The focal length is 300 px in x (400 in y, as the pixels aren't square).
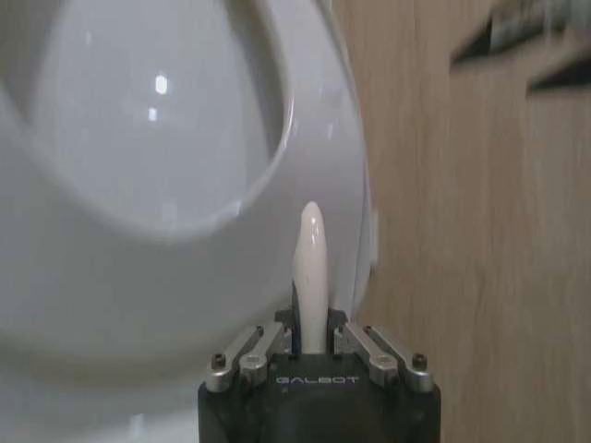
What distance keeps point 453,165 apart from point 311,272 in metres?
0.505

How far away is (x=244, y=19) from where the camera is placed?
326mm

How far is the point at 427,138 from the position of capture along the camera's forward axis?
2.059ft

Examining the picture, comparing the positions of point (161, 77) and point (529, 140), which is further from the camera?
point (529, 140)

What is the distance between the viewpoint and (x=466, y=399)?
53.4 centimetres

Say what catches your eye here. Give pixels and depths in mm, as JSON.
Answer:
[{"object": "toilet bowl", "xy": [139, 138], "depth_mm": 255}, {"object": "toilet brush", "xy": [311, 277], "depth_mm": 177}]

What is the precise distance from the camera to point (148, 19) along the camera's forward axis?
28.5 cm

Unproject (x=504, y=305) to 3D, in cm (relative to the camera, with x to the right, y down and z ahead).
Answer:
(34.4, 10.4, 49.0)

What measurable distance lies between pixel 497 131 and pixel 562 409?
332 mm

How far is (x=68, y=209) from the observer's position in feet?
0.537

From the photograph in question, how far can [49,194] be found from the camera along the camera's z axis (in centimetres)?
15.7

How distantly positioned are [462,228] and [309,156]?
0.419m

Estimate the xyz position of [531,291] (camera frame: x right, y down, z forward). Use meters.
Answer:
(0.365, 0.081, 0.459)

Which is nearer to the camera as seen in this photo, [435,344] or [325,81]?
[325,81]

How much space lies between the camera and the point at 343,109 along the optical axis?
29.5 centimetres

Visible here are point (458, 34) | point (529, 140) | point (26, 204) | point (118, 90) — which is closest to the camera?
point (26, 204)

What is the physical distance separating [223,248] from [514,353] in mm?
499

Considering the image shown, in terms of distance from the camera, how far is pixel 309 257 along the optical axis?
0.180 meters
